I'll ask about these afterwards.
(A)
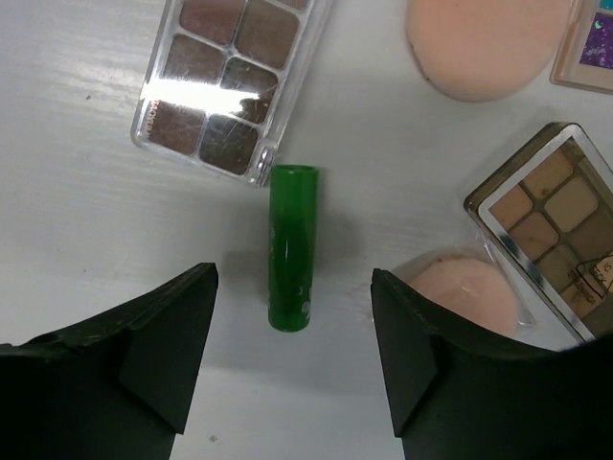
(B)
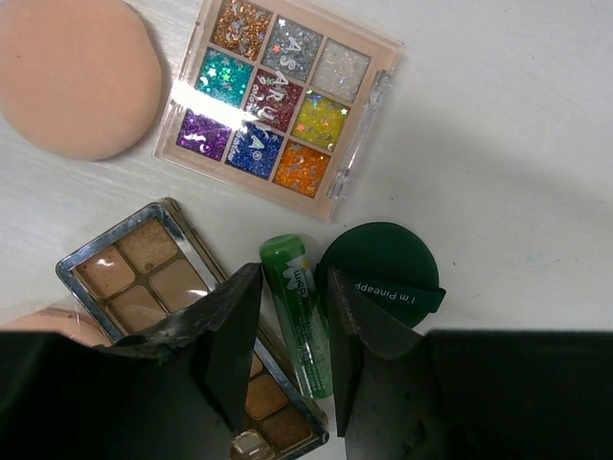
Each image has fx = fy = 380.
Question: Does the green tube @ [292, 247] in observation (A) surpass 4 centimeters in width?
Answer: No

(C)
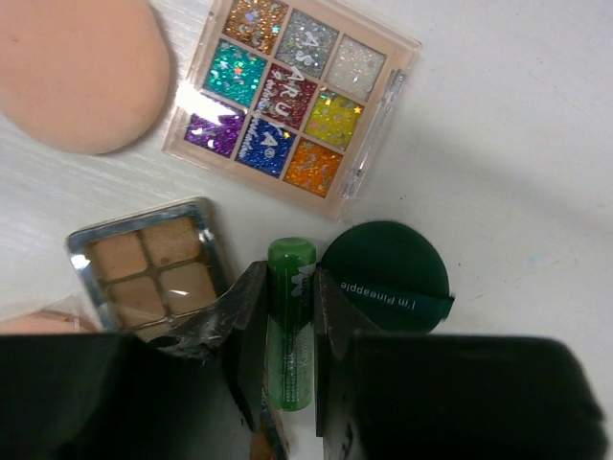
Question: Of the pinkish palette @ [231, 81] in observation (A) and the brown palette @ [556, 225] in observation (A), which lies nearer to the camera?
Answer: The pinkish palette is nearer.

